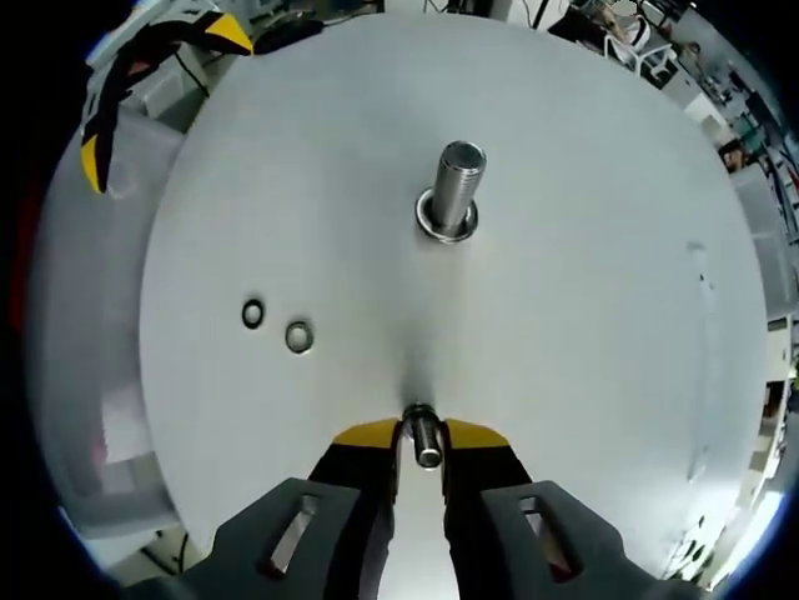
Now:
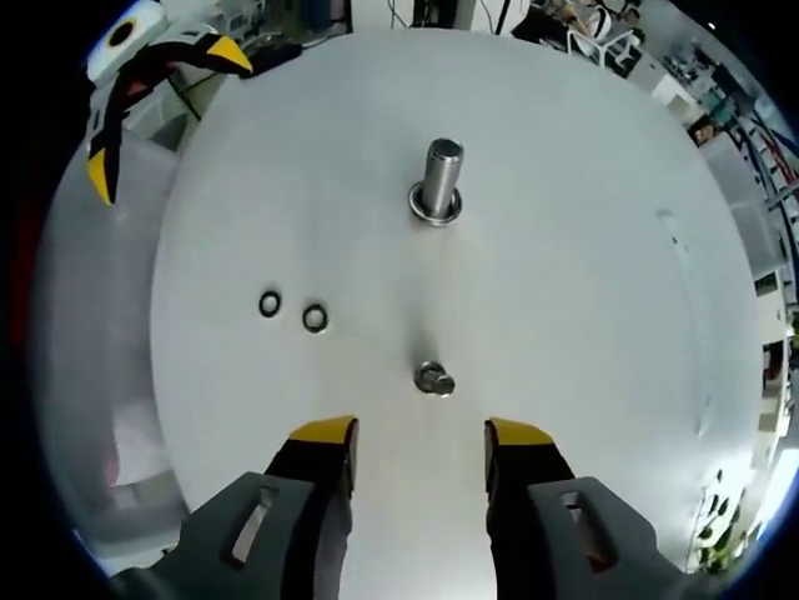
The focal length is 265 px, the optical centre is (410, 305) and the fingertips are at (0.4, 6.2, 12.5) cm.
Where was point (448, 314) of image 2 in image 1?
[448, 346]
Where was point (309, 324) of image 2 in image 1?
[292, 343]
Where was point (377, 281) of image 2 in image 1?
[371, 302]
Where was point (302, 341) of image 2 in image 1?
[285, 361]
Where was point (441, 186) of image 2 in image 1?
[455, 200]
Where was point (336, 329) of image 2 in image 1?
[320, 351]
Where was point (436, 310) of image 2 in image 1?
[434, 341]
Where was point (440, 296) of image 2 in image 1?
[440, 326]
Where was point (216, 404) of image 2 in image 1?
[199, 410]
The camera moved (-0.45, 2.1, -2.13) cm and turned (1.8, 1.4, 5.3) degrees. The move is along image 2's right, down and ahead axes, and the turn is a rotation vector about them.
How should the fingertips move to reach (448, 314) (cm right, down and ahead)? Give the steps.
Match in image 1: (448, 346)
Lens distortion: small
With the camera's turn undone = (448, 346) rotated by (-1.8, -1.4, -5.3) degrees = (446, 351)
Shift in y = 351 - 314 = 37 px
Pixels from centre = 351 - 305 = 46 px
Depth = (focal length * move down - pixels from centre * move ahead) / shift = (265 * 2.1 - 46 * (-2.13)) / 37 = (556.5 - (-97.98)) / 37 = 654.48 / 37 = 17.7 cm
Right of the camera = (x - centre x) * depth / focal length = (448 - 410) * 17.7 / 265 = 2.5 cm
Down from the camera = (y - centre y) * depth / focal length = (314 - 305) * 17.7 / 265 = 0.6 cm
Offset = (right, down, depth) - fingertips = (2.5, 0.6, 17.7) - (0.4, 6.2, 12.5) = (2.1, -5.6, 5.2) cm
If I closed now, would that point be between the fingertips? no
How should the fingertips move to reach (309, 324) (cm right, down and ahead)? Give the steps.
Match in image 1: (292, 343)
Lens distortion: small
With the camera's turn undone = (292, 343) rotated by (-1.8, -1.4, -5.3) degrees = (288, 363)
Shift in y = 363 - 324 = 39 px
Pixels from centre = 363 - 305 = 58 px
Depth = (focal length * move down - pixels from centre * move ahead) / shift = (265 * 2.1 - 58 * (-2.13)) / 39 = (556.5 - (-123.54)) / 39 = 680.04 / 39 = 17.4 cm
Right of the camera: about -6.9 cm
Down from the camera: about 1.3 cm
Offset = (right, down, depth) - fingertips = (-6.9, 1.3, 17.4) - (0.4, 6.2, 12.5) = (-7.3, -4.9, 4.9) cm
If I closed now, would that point be between the fingertips? no
